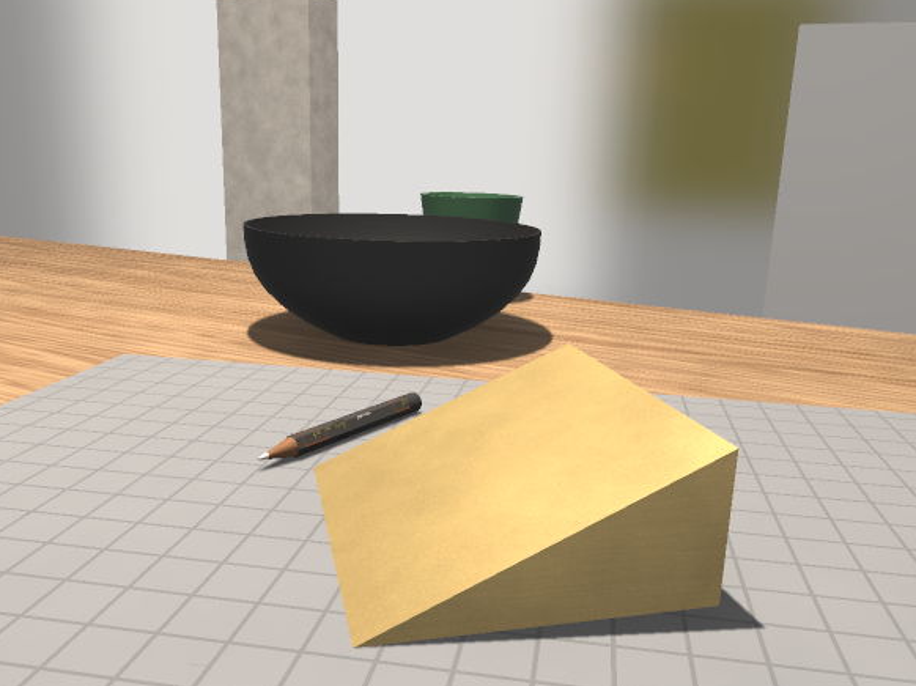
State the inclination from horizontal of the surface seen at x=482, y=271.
79°.
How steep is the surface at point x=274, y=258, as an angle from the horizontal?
81°.
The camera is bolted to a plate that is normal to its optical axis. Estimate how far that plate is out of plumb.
13°.
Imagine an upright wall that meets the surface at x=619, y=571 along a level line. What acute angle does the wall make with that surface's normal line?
90°.
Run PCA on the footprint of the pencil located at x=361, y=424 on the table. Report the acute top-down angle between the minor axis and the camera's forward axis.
56°.
